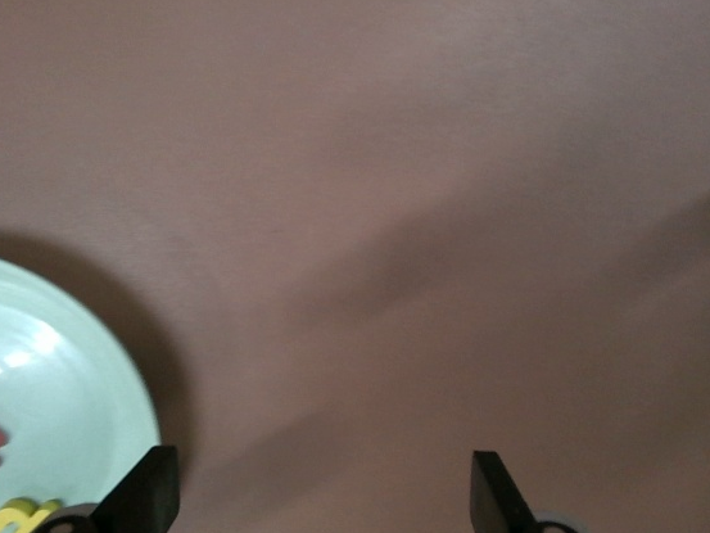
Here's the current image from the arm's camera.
### Along the viewing direction, how far away is the surface at (158, 393)? Round it. Say it as you would aloud.
ten inches

### Along the viewing direction, how far away is the surface at (528, 344)? Round it. Say it as you would aloud.
eleven inches

### Along the viewing direction, how far away is the surface at (58, 278)? Round it. Say it as you would aloud.
ten inches

### Along the viewing direction, how far away is the surface at (19, 111)? Round it. Say it as you would aloud.
nine inches

### Along the viewing direction, how far away is the surface at (543, 329)? Round it. Say it as you would aloud.
eleven inches

### Along the viewing direction, how far away is the surface at (614, 75)? Round it. Say it as you would aloud.
ten inches

